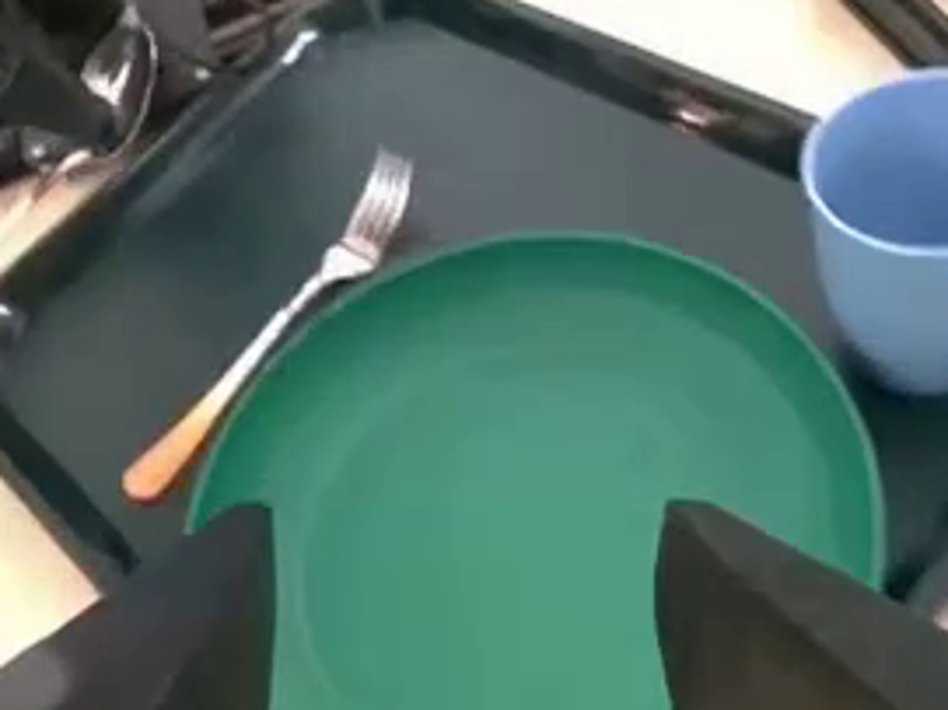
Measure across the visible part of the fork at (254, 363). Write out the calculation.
Physical size ~ 21.0 cm
Edge pixels: (146, 501), (411, 167)
Size in pixels = sqrt((411 - 146)**2 + (501 - 167)**2) = 426 px
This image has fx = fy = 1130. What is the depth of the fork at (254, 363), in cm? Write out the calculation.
Depth = focal length * physical size / size in pixels = 1130 * 21.0 / 426 = 55.7 cm
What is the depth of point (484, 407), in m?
0.476
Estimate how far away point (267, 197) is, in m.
0.596
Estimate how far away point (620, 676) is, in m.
0.398
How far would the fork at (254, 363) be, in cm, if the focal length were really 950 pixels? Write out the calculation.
Depth = focal length * physical size / size in pixels = 950 * 21.0 / 426 = 46.8 cm
